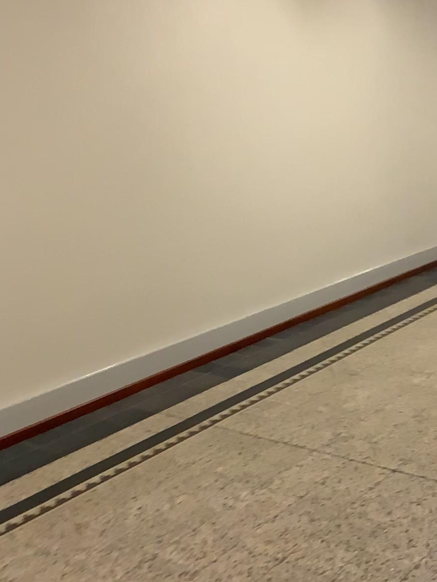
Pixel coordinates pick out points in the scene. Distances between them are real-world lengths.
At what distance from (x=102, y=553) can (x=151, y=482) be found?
1.86ft

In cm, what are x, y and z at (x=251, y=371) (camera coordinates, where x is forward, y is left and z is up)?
(482, -20, -48)

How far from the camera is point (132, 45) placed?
454 centimetres

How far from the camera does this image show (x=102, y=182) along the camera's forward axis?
14.6 ft

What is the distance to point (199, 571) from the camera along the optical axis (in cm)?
276

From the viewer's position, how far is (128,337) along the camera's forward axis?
4677 millimetres

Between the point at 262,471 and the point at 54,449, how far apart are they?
3.50ft

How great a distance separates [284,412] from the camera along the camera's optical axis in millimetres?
4129

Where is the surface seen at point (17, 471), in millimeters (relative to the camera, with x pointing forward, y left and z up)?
(3703, 903, -810)

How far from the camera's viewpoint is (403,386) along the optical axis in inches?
171

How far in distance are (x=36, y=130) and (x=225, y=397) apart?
1.74m

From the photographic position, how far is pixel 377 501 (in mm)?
3114

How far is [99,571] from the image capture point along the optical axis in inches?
111

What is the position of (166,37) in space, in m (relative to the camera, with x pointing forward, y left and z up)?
(4.73, 0.32, 1.54)

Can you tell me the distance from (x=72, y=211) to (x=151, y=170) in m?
0.64

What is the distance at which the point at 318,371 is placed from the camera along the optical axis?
15.5ft
